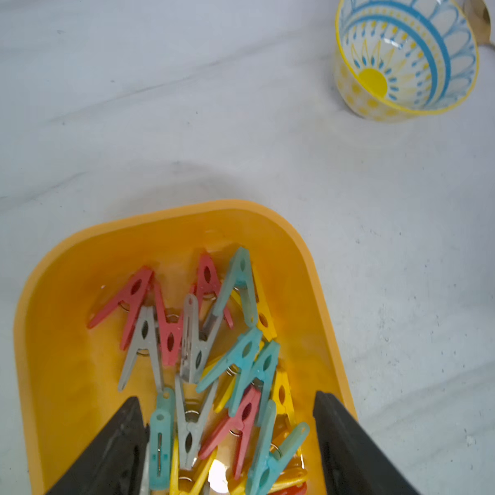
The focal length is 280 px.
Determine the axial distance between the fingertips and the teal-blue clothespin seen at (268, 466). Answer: That'd be 0.039 m.
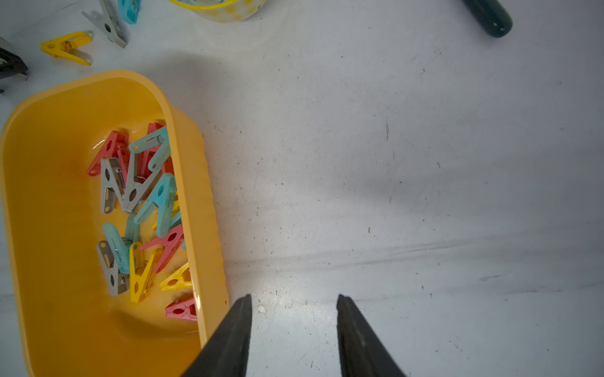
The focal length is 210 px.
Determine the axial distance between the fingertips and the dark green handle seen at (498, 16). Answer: That'd be 0.153 m.
